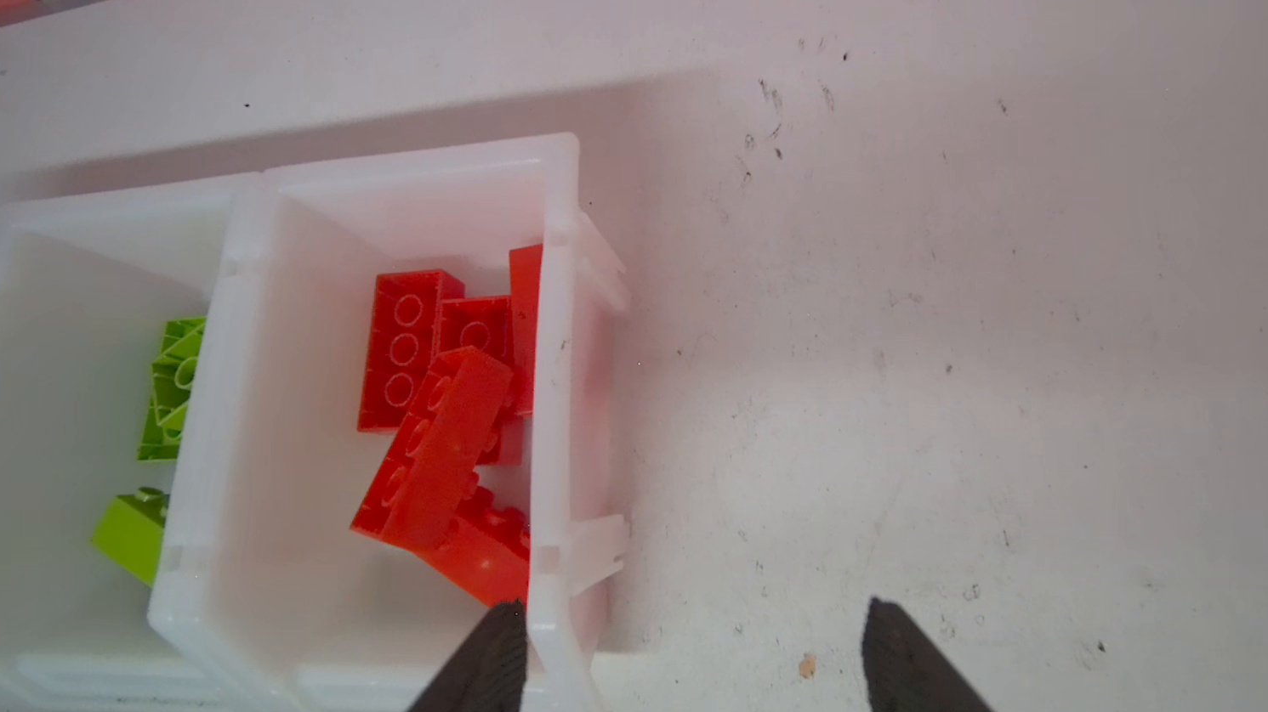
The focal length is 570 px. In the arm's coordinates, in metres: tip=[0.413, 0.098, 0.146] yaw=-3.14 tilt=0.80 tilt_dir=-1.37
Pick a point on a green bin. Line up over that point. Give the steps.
Green bin: pixel (80, 262)
Where the gripper would land: (749, 561)
Gap right in the image ≈ -0.274 m
Gap up in the image ≈ 0.112 m
Image right, in the arm's axes = (cos(yaw), sin(yaw)) = (cos(-3.14), sin(-3.14)) = (-1.000, -0.002)
Image up, in the arm's axes = (-sin(yaw), cos(yaw)) = (0.002, -1.000)
Move = gap right · image right + gap up · image up = -0.274 · (-1.000, -0.002) + 0.112 · (0.002, -1.000) = (0.274, -0.111) m
New position = tip + move = (0.413, 0.098) + (0.274, -0.111) = (0.687, -0.013) m
Distance to move = √(0.274² + (-0.111)²) = 0.296 m
Lined up to begin with (within 0.02 m)? 0.296 ≥ 0.02, so no
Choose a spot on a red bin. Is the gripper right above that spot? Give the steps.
Red bin: pixel (556, 376)
Where the gripper would land: (749, 561)
Gap right in the image ≈ -0.049 m
Gap up in the image ≈ 0.054 m
Image right, in the arm's axes = (cos(yaw), sin(yaw)) = (cos(-3.14), sin(-3.14)) = (-1.000, -0.002)
Image up, in the arm's axes = (-sin(yaw), cos(yaw)) = (0.002, -1.000)
Move = gap right · image right + gap up · image up = -0.049 · (-1.000, -0.002) + 0.054 · (0.002, -1.000) = (0.049, -0.054) m
New position = tip + move = (0.413, 0.098) + (0.049, -0.054) = (0.462, 0.044) m
Distance to move = √(0.049² + (-0.054)²) = 0.073 m
Lined up (within 0.02 m)? 0.073 ≥ 0.02, so no
